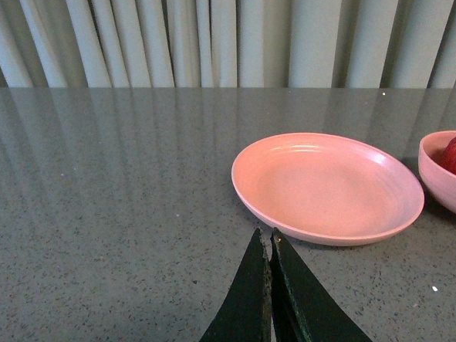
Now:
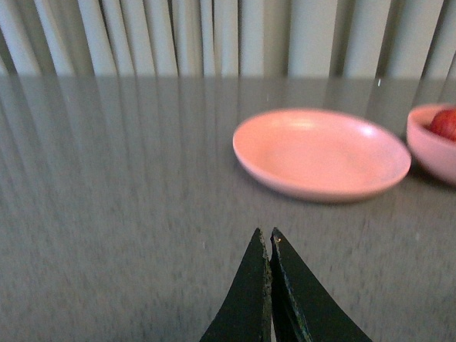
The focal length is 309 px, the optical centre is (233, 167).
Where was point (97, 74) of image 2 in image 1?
[90, 85]
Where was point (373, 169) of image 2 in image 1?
[383, 202]
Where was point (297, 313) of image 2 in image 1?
on the gripper
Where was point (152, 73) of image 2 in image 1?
[147, 84]
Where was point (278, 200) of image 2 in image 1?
hidden
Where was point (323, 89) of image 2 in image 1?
[326, 100]
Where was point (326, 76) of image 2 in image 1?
[329, 86]
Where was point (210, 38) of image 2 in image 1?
[207, 47]
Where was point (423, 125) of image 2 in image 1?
[436, 152]
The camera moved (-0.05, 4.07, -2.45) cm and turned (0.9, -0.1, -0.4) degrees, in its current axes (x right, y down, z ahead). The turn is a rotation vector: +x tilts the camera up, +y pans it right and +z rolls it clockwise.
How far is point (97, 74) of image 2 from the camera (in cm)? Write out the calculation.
Match in image 1: (90, 85)
Lens distortion: small
Corrected for the turn = (90, 85) rotated by (-0.9, 0.1, 0.4) degrees = (92, 89)
Shift in y = 89 - 74 = 15 px
Pixels from centre = 89 - 167 = -78 px
Depth = (focal length * move down - pixels from centre * move ahead) / shift = (309 * 4.07 - (-78) * (-2.45)) / 15 = (1257.63 - 191.1) / 15 = 1066.53 / 15 = 71.1 cm
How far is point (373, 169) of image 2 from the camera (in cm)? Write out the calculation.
Match in image 1: (383, 202)
Lens distortion: small
Corrected for the turn = (383, 202) rotated by (-0.9, 0.1, 0.4) degrees = (384, 208)
Shift in y = 208 - 169 = 39 px
Pixels from centre = 208 - 167 = 41 px
Depth = (focal length * move down - pixels from centre * move ahead) / shift = (309 * 4.07 - 41 * (-2.45)) / 39 = (1257.63 - (-100.45)) / 39 = 1358.08 / 39 = 34.8 cm
